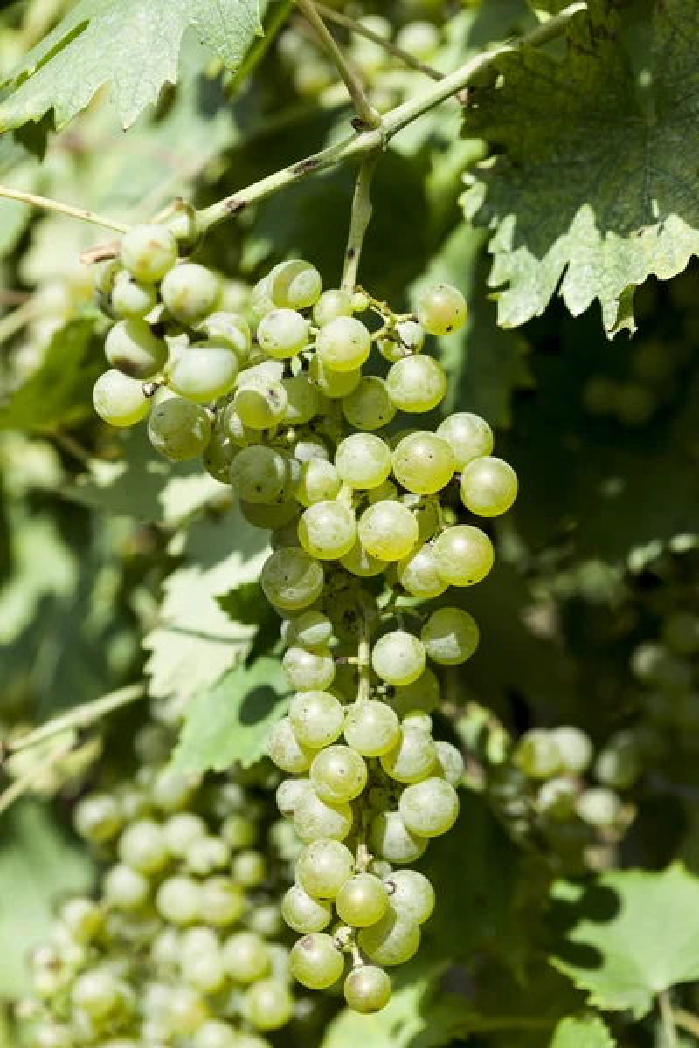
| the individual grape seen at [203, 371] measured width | 0.015 m |
